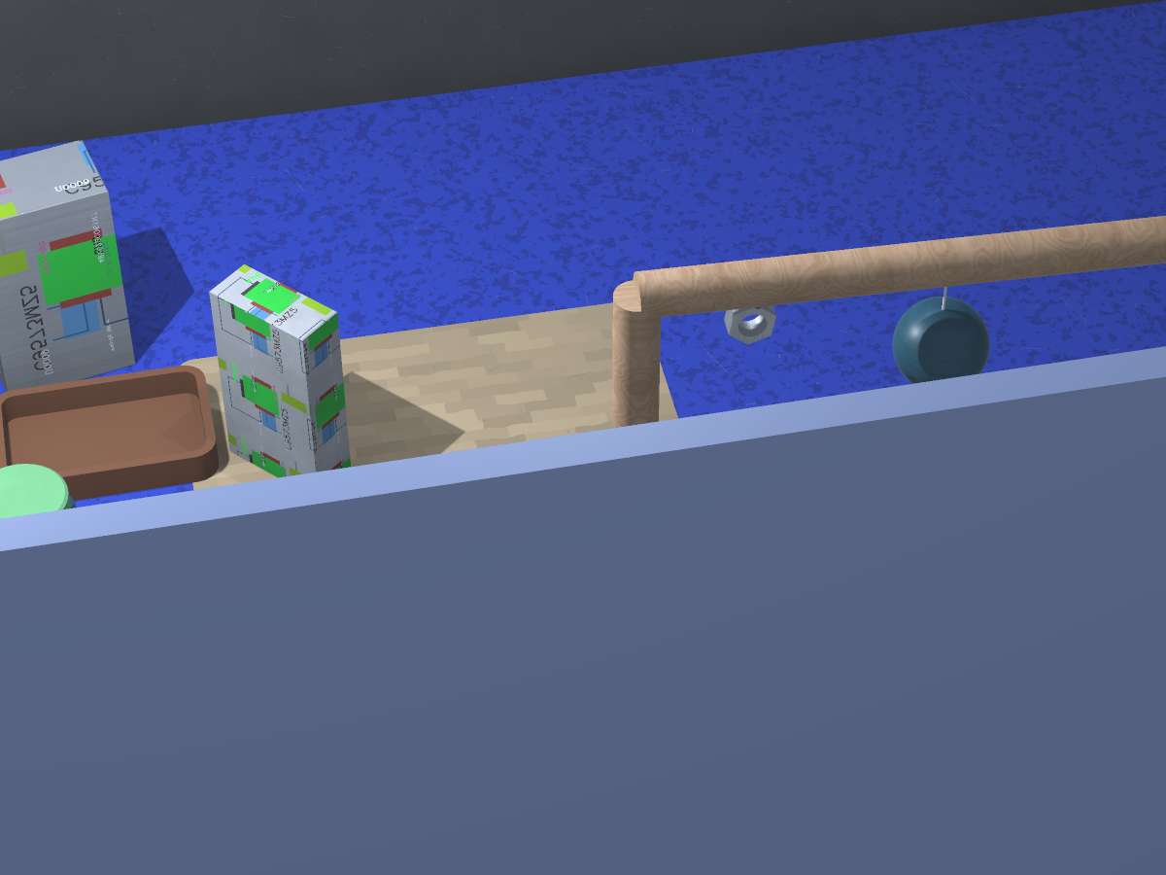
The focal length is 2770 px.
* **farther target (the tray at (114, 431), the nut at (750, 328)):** the tray
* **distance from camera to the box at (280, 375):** 6 feet
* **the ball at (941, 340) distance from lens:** 5 feet
